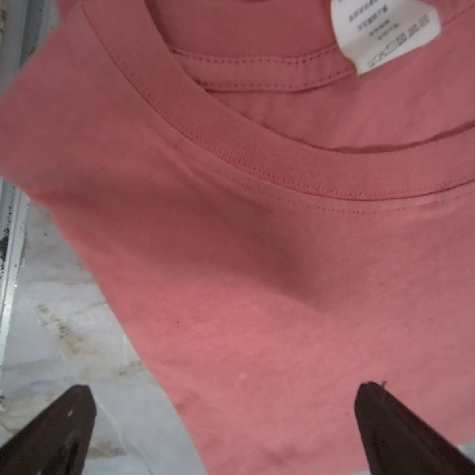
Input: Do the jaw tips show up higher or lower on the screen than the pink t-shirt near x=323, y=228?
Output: The jaw tips are lower in the photo.
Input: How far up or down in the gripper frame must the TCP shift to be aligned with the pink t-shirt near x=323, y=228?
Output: Should be 1.5 inches up.
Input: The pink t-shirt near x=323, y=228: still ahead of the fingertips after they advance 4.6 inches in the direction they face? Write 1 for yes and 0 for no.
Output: 0
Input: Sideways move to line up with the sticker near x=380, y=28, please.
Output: Approximately 2.2 inches to the right.
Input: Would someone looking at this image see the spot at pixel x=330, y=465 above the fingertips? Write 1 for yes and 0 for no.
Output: 0.
